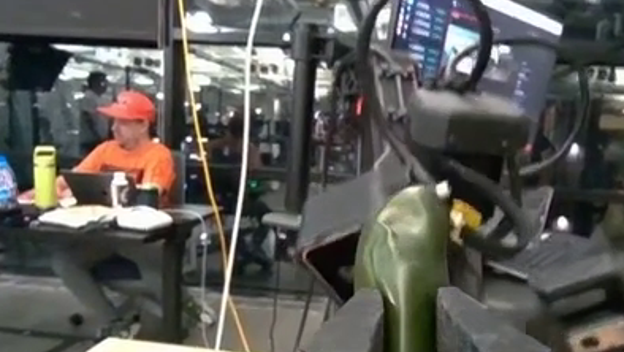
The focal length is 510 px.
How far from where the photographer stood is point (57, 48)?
3.618m

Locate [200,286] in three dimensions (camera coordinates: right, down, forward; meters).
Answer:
(-0.502, 0.505, 2.365)

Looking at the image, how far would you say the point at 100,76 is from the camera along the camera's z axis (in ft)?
11.818

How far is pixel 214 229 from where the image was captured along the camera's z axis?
2.462m

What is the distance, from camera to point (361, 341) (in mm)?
75

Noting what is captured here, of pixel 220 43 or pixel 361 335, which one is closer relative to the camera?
pixel 361 335

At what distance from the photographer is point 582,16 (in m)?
3.203

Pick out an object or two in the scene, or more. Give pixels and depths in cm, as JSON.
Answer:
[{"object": "long dark-green cucumber", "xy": [407, 309], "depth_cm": 9.5}, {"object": "orange shirt", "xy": [127, 167], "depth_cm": 220.5}]

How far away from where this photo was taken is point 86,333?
110.68 inches

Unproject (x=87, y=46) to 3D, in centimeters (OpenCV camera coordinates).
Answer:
(-144.2, -82.9, 357.3)

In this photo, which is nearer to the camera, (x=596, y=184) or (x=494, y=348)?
(x=494, y=348)

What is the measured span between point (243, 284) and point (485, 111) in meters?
3.246

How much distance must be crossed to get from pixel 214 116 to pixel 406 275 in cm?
348.6

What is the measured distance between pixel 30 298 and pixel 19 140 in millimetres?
1087

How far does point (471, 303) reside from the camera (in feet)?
0.298

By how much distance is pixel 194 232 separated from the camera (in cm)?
217.6

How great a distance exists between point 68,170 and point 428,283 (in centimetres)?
234.3

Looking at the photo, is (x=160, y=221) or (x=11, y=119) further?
(x=11, y=119)
